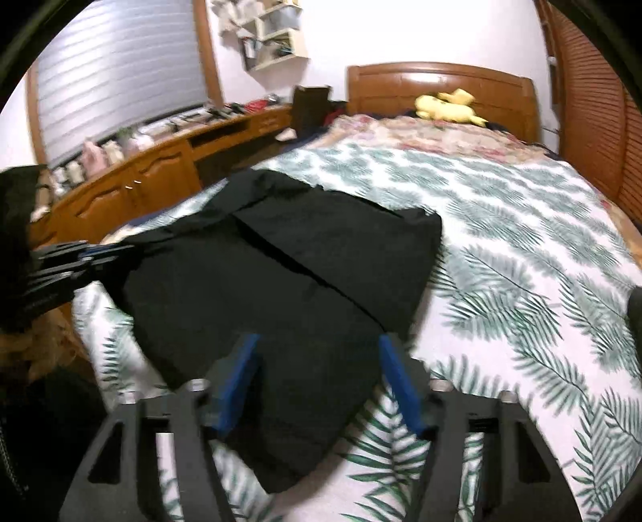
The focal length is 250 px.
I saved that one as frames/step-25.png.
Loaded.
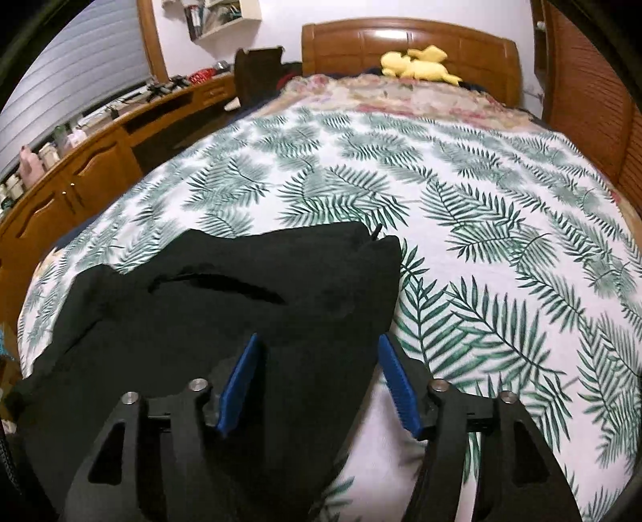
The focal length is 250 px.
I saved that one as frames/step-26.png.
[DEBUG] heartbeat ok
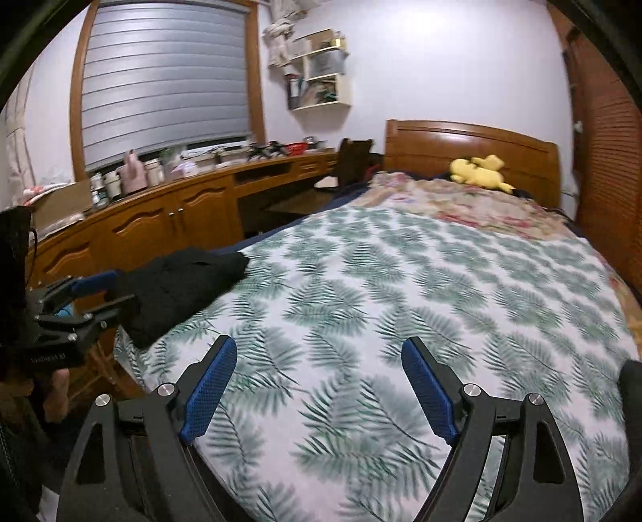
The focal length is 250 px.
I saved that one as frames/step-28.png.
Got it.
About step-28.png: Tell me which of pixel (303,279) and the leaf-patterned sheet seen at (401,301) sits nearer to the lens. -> In the comparison between pixel (303,279) and the leaf-patterned sheet seen at (401,301), the closer to the camera is the leaf-patterned sheet seen at (401,301).
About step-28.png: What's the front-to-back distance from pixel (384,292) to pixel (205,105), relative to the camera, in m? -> Seen from the camera, pixel (205,105) lies further off than pixel (384,292) by about 0.93m.
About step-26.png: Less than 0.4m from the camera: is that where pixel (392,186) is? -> Yep.
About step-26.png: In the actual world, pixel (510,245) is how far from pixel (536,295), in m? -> The 3D distance between pixel (510,245) and pixel (536,295) comes to 0.08m.
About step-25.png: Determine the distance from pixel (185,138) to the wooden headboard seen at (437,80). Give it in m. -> The direct distance between pixel (185,138) and the wooden headboard seen at (437,80) works out to 1.63m.
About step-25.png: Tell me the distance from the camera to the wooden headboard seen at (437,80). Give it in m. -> The range from the camera to the wooden headboard seen at (437,80) is 1.20m.
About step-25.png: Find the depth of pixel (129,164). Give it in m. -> The estimated depth of pixel (129,164) from the camera is 0.87m.
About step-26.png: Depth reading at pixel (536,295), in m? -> Looking through the camera, pixel (536,295) is about 0.19m away.
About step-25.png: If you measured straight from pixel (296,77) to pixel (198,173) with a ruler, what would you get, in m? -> The actual distance between pixel (296,77) and pixel (198,173) is close to 1.18m.
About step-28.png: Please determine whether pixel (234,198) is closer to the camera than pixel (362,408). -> Nope.
